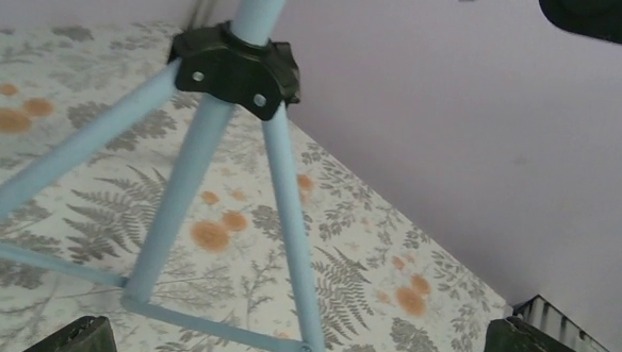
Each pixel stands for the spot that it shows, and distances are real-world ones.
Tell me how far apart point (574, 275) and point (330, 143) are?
411 mm

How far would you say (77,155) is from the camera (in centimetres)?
20.7

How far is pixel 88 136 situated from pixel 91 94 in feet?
1.293

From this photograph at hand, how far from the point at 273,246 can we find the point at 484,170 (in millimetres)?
347

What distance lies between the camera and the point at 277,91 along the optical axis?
0.717 feet

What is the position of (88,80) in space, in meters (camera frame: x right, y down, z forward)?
(-0.282, -0.121, 0.571)

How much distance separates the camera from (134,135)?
1.756 feet

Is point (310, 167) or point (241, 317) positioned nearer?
point (241, 317)

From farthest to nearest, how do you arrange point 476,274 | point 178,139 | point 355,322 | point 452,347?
point 476,274 → point 178,139 → point 452,347 → point 355,322

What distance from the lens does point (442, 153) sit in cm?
70.0

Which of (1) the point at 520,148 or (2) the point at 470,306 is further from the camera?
(1) the point at 520,148

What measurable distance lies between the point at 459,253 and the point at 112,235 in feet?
1.731

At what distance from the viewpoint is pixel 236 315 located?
1.386 ft

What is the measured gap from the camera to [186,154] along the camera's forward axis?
254 mm

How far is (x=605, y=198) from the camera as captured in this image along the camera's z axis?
0.615 meters

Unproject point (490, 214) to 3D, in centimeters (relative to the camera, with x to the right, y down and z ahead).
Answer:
(26.5, 5.7, 69.4)

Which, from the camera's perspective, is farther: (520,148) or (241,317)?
(520,148)

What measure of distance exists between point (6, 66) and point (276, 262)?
384mm

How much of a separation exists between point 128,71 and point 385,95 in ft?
1.235

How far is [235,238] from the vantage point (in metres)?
0.493

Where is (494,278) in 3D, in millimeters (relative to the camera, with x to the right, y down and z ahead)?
(283, 158, 720)

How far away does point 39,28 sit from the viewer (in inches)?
23.69

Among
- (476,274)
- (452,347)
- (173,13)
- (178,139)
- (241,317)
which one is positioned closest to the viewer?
(241,317)
